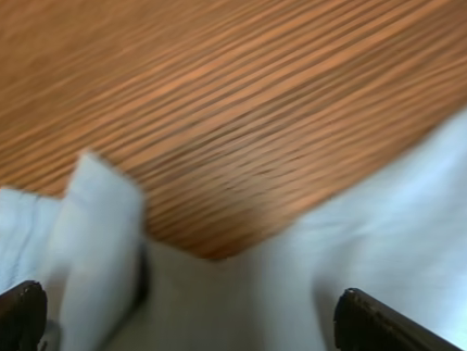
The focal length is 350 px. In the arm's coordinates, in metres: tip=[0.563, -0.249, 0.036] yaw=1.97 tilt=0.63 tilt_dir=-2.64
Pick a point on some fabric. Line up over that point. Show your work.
Fabric: pixel (425, 237)
Where the gripper would land: (197, 285)
Error right in the image ≈ 0.081 m
Error up in the image ≈ 0.018 m
Image right, in the arm's axes = (cos(yaw), sin(yaw)) = (cos(1.97), sin(1.97)) = (-0.389, 0.921)
Image up, in the arm's axes = (-sin(yaw), cos(yaw)) = (-0.921, -0.389)
Move = error right × image right + error up × image up = 0.081 × (-0.389, 0.921) + 0.018 × (-0.921, -0.389) = (-0.048, 0.068) m
Goal = tip + move = (0.563, -0.249) + (-0.048, 0.068) = (0.515, -0.181) m
Length of the move = √((-0.048)² + 0.068²) = 0.083 m
Lined up to begin with (within 0.02 m)? 0.083 ≥ 0.02, so no
